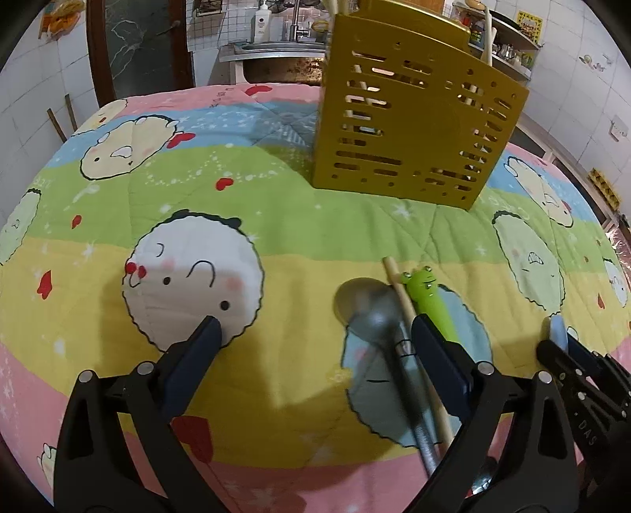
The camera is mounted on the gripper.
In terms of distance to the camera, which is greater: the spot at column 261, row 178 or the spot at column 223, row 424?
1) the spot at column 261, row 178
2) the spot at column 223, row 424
1

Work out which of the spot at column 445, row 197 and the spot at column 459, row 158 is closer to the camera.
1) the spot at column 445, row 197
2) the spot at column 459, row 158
2

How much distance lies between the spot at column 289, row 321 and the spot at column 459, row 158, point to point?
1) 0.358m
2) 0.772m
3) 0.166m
3

